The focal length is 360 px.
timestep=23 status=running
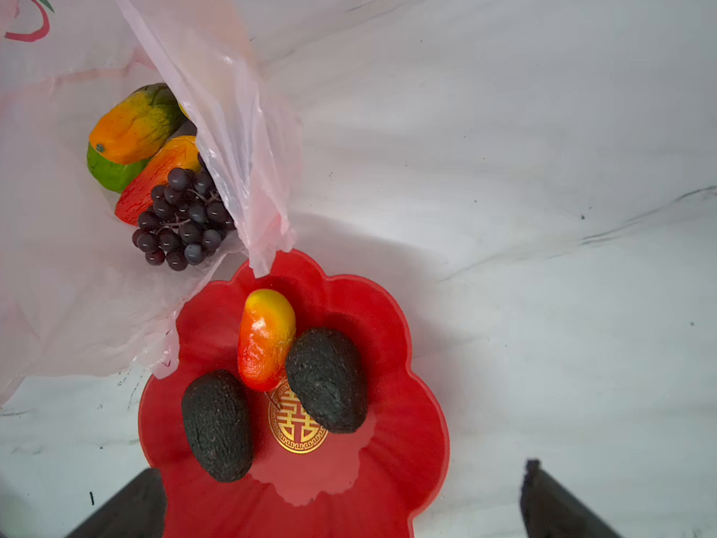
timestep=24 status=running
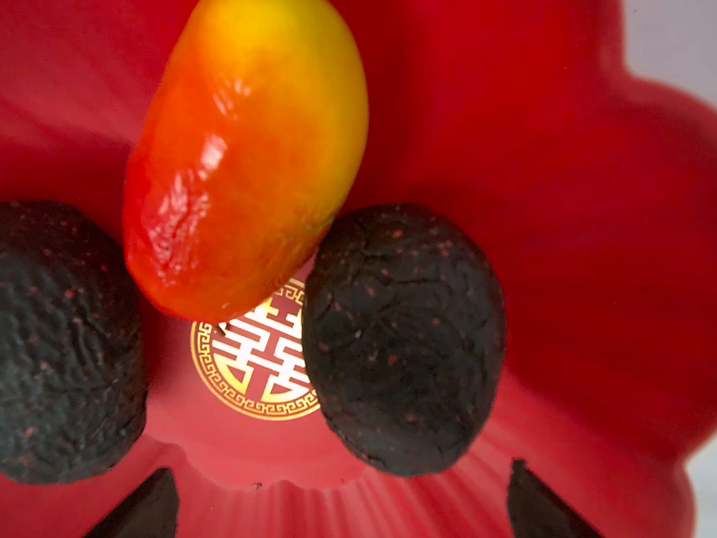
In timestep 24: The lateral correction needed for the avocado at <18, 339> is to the left.
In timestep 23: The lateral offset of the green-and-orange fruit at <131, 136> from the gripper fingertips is 7.0 in left.
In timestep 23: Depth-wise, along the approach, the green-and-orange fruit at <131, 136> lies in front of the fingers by 11.0 in.
